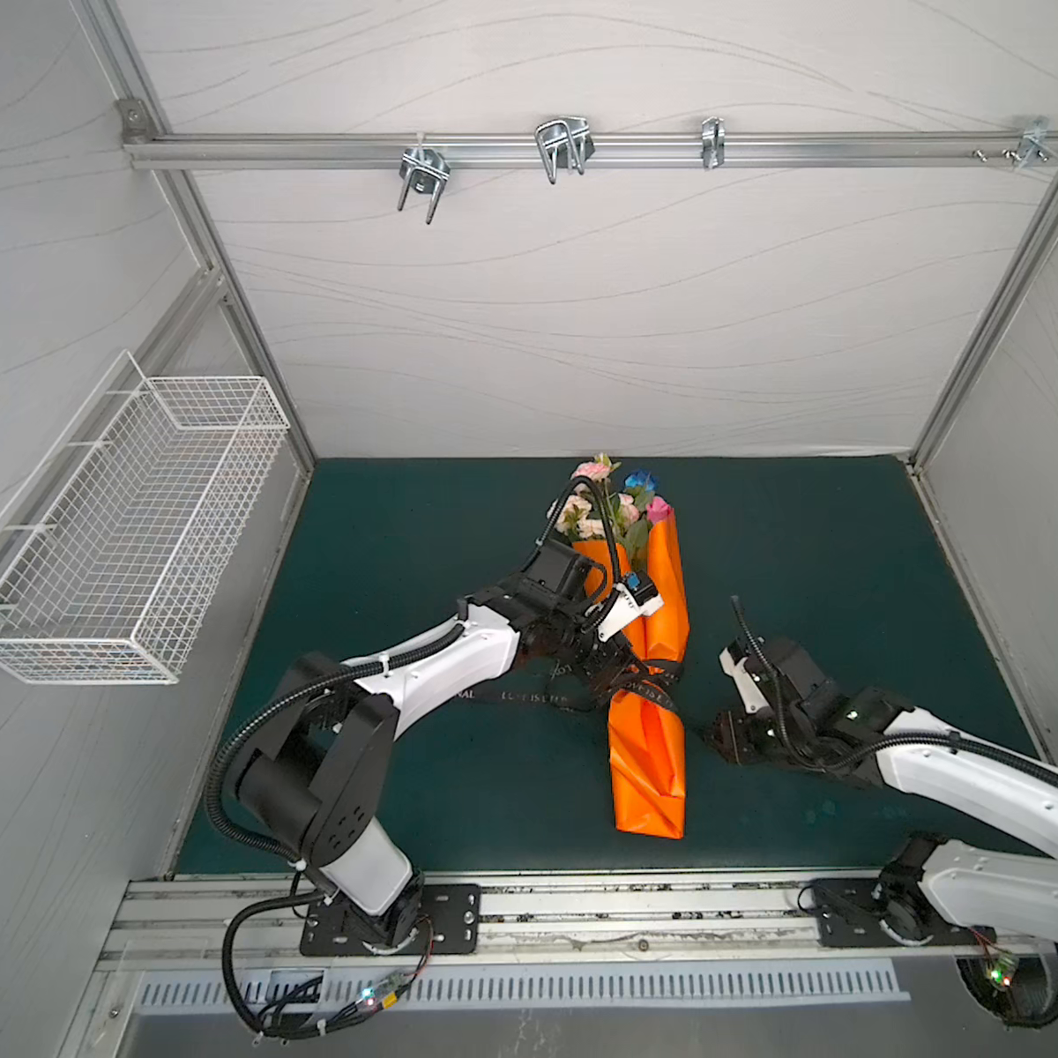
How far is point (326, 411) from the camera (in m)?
1.17
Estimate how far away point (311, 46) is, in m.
0.77
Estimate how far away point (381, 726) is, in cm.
45.2
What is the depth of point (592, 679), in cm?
77.7
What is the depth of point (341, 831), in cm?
46.0
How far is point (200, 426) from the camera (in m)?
0.82
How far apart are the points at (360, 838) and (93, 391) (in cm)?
55.9
